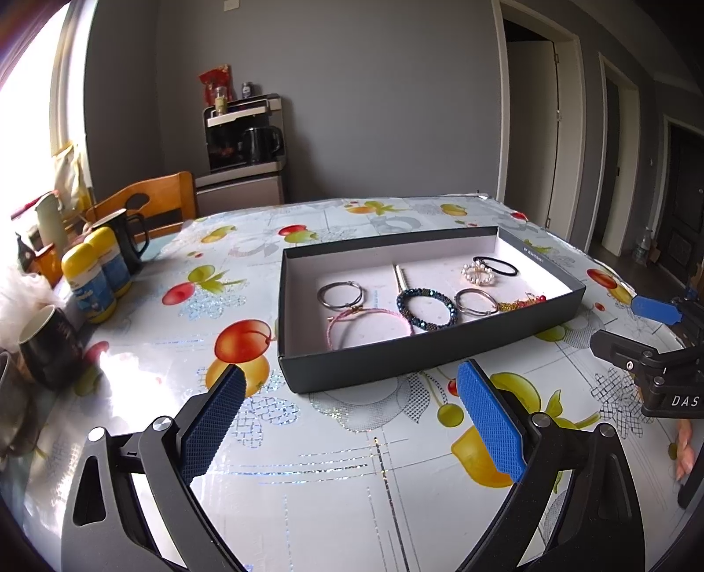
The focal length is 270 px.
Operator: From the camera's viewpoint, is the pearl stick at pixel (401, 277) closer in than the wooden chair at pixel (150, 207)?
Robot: Yes
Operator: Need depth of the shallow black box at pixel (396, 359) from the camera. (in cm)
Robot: 18.2 cm
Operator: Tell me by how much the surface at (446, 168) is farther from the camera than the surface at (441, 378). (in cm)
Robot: 120.9 cm
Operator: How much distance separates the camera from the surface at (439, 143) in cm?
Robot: 131.6 cm
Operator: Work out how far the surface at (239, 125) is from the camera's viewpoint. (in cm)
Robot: 105.8 cm
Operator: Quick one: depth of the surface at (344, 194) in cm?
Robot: 141.9 cm
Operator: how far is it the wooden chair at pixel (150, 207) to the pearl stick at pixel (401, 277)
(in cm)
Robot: 73.2 cm
